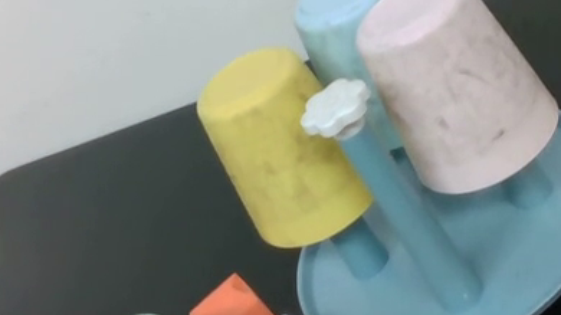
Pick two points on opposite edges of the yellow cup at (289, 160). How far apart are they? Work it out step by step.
Actual span ~ 9.1 cm
Edge pixels: (239, 59), (328, 237)
Span in pixels = sqrt((328 - 239)**2 + (237 - 59)**2) = 199 px
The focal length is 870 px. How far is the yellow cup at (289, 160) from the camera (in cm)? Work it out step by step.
Depth = focal length * actual span / span in pixels = 870 * 9.1 / 199 = 39.8 cm
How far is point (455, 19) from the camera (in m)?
0.35
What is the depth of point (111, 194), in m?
0.65
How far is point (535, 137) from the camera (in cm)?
37.2
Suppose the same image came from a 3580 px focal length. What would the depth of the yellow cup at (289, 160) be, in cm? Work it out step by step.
Depth = focal length * actual span / span in pixels = 3580 * 9.1 / 199 = 163.7 cm
